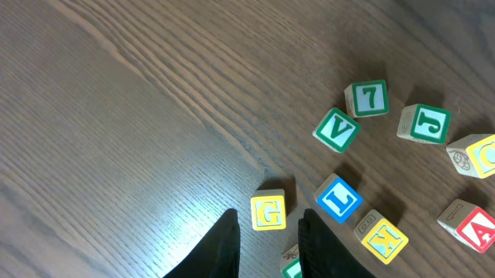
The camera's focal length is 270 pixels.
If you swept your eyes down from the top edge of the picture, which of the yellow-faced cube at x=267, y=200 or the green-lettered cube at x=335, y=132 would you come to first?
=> the green-lettered cube
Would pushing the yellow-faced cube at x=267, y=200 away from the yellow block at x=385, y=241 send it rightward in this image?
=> no
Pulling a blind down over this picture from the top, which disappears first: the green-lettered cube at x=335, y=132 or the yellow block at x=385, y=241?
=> the green-lettered cube
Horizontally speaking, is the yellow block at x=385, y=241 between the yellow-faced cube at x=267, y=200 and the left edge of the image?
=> no
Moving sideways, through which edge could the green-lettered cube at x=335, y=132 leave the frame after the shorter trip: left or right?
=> right
